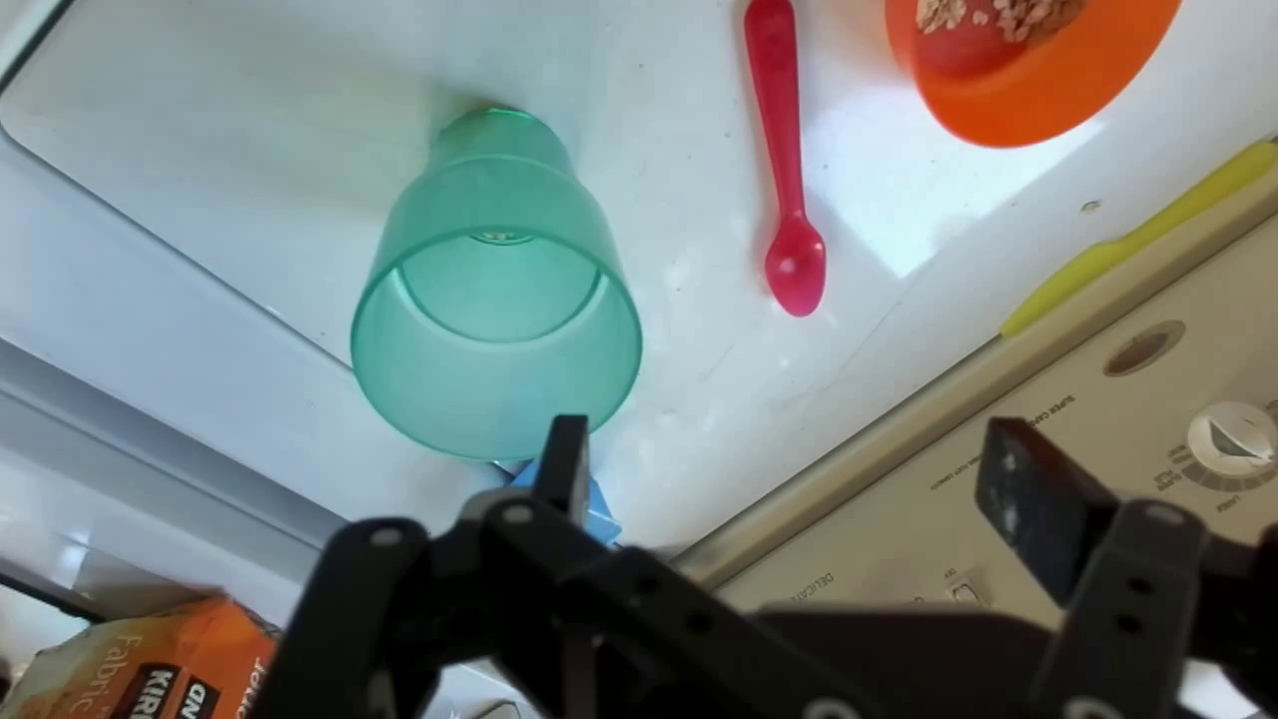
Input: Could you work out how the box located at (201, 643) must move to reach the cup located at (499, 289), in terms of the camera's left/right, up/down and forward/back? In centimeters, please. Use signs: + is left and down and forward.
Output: (-19.8, -19.3, -12.9)
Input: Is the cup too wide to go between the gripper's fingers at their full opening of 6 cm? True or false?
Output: True.
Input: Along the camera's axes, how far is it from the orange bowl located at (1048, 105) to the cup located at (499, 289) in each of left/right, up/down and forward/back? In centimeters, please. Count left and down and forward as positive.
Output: (23.8, 8.4, -2.8)
